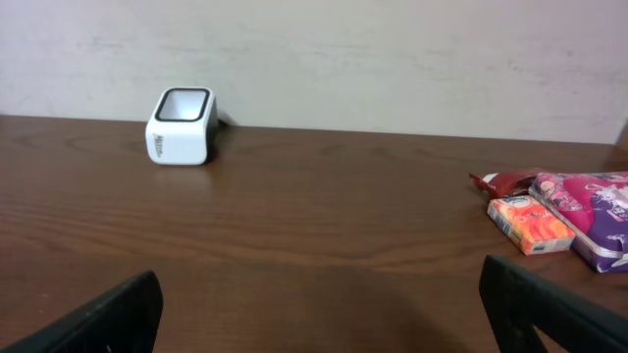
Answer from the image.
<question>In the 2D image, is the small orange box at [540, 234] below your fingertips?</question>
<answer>No.</answer>
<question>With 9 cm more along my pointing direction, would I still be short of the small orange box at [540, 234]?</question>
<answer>Yes.</answer>
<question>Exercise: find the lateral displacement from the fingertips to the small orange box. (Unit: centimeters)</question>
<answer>24.4 cm right.</answer>
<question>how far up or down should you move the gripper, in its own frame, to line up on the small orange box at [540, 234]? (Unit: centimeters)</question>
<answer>12.7 cm down.</answer>
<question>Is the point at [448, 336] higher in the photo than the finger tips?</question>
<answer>No.</answer>
